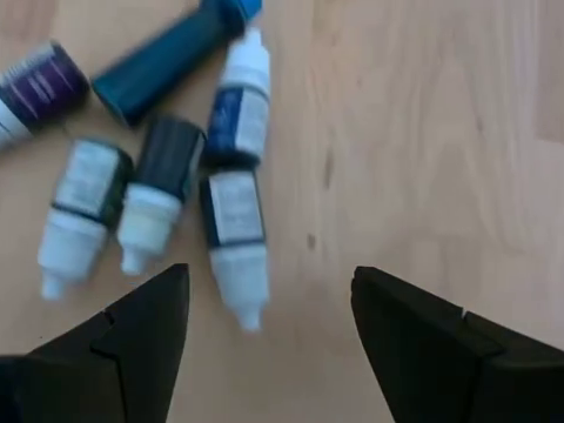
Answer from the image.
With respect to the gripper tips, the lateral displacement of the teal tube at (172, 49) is 0.031 m to the left.
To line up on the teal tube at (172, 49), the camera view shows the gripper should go up.
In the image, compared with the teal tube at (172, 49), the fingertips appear lower.
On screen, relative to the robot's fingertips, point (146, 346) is lower.
